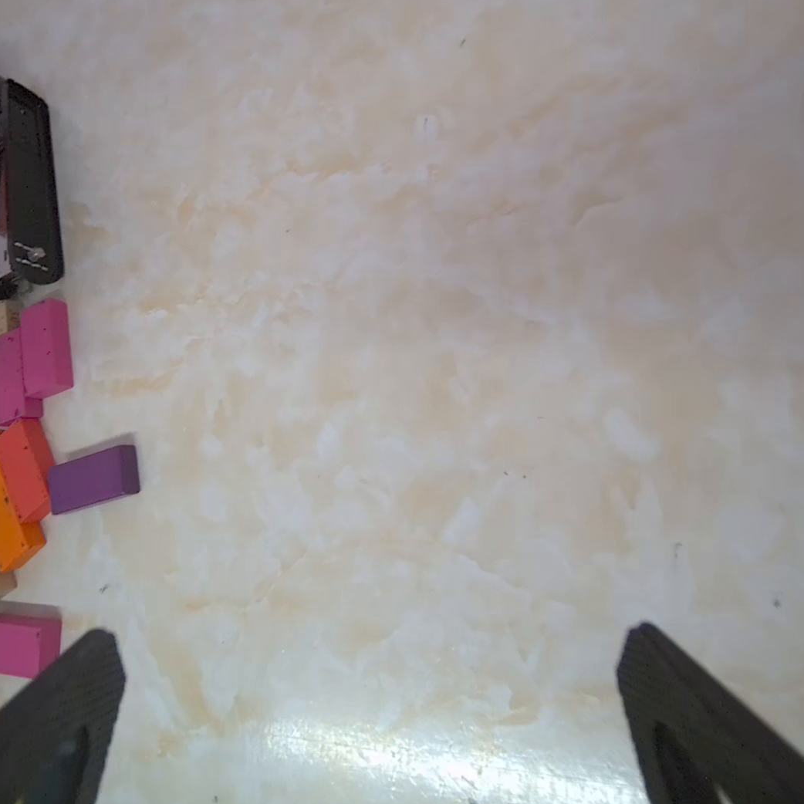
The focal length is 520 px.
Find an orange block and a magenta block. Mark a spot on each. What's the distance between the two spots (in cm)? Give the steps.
Orange block: at (15, 539), depth ≈ 34.0 cm
Magenta block: at (45, 317), depth ≈ 35.9 cm
Gap in the image plane ≈ 13.8 cm
Depth gap = 35.9 - 34.0 = 1.9 cm
Distance = √(gap in the image plane² + depth gap²) = √(13.8² + 1.9²) = 13.9 cm
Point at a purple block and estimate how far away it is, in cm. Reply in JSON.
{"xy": [97, 478], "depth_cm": 32.4}
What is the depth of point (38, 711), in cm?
7.4
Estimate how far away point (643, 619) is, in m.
0.228
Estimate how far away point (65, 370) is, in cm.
35.8
